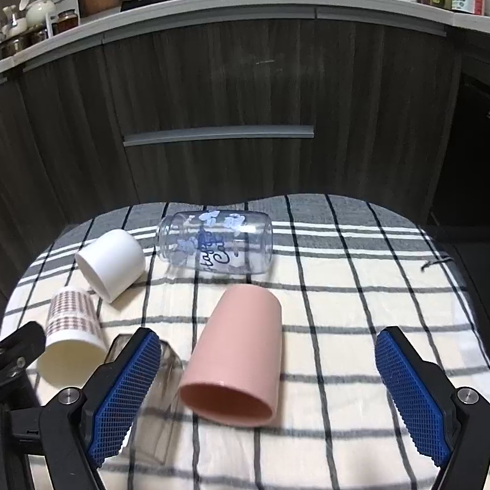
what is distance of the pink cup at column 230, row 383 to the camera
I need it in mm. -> Roughly 190 mm.
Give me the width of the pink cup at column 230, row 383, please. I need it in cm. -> Roughly 6.6 cm.
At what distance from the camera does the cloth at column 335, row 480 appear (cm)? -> Roughly 19.1 cm.
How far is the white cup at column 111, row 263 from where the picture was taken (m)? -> Roughly 0.305 m.
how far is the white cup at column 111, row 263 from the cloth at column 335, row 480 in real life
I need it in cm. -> Roughly 29.6 cm.
